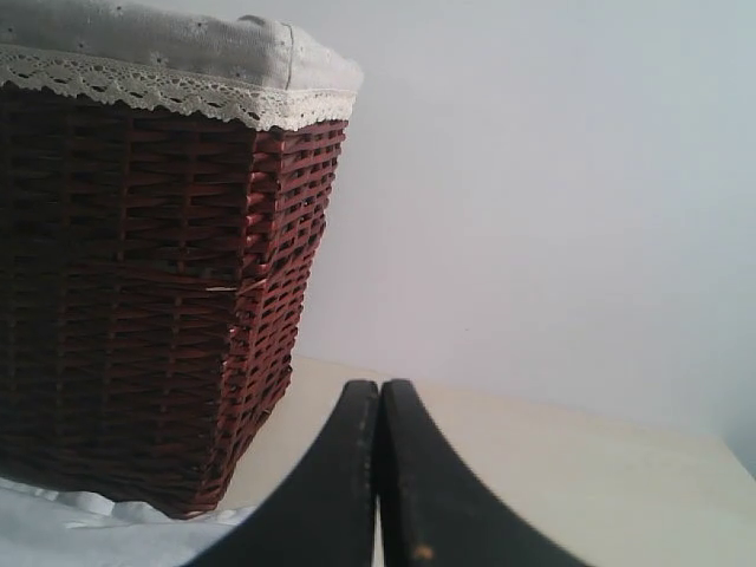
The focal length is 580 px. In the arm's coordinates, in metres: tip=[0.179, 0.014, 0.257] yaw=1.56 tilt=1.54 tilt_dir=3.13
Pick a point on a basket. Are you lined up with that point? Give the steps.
Basket: pixel (161, 229)
Spot straight below the gripper: below the image
Gap right in the image ~ -0.127 m
Gap up in the image ~ 0.260 m
Image right, in the arm's axes = (cos(yaw), sin(yaw)) = (cos(1.56), sin(1.56)) = (0.011, 1.000)
Image up, in the arm's axes = (-sin(yaw), cos(yaw)) = (-1.000, 0.011)
Move = gap right * image right + gap up * image up = -0.127 * (0.011, 1.000) + 0.260 * (-1.000, 0.011) = (-0.261, -0.124) m
Target = tip + move = (0.179, 0.014) + (-0.261, -0.124) = (-0.082, -0.110) m
Distance to move = sqrt((-0.261)**2 + (-0.124)**2) = 0.289 m
Lined up (within 0.02 m)? 0.289 >= 0.02, so no
